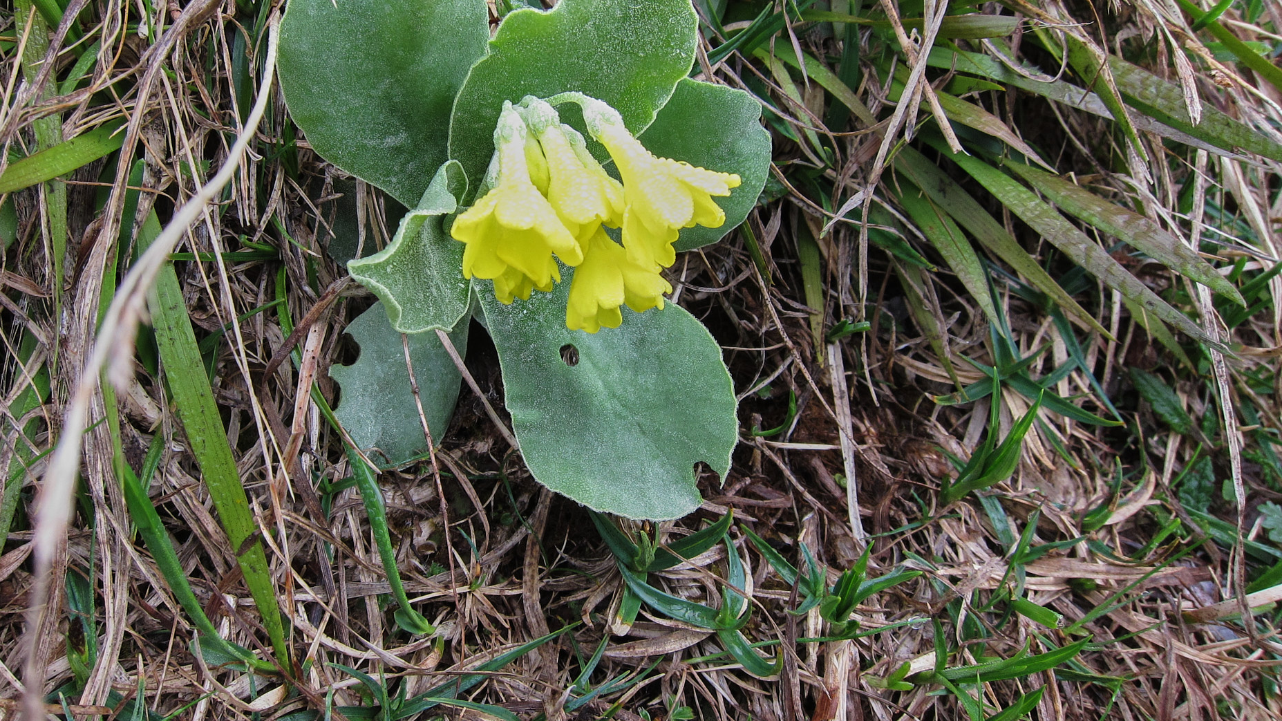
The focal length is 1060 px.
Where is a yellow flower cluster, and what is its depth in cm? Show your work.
Position in the image: (579, 212)
Opposite edges: (463, 212), (723, 221)
Apparent size = sqrt((723 - 463)^2 + (221 - 212)^2) = 260 px
Real size: about 3.0 cm
Depth = focal length * real size / apparent size = 1060 * 3.0 / 260 = 12.2 cm
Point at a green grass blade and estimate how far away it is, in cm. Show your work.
Position in the image: (209, 437)
Opposite edges: (150, 212), (286, 666)
Apparent size = sqrt((286 - 150)^2 + (666 - 212)^2) = 474 px
Real size: about 6.0 cm
Depth = focal length * real size / apparent size = 1060 * 6.0 / 474 = 13.4 cm
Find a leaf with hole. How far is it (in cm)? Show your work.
Position in the image: (614, 405)
Opposite edges: (475, 286), (725, 473)
Apparent size = sqrt((725 - 475)^2 + (473 - 286)^2) = 312 px
Real size: about 4.2 cm
Depth = focal length * real size / apparent size = 1060 * 4.2 / 312 = 14.3 cm
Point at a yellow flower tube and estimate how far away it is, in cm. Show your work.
Position in the image: (513, 222)
Opposite edges: (505, 104), (521, 297)
Apparent size = sqrt((521 - 505)^2 + (297 - 104)^2) = 194 px
Real size: about 2.2 cm
Depth = focal length * real size / apparent size = 1060 * 2.2 / 194 = 12.0 cm
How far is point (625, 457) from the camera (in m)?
0.14
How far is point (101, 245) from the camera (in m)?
0.13
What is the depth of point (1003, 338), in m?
0.17
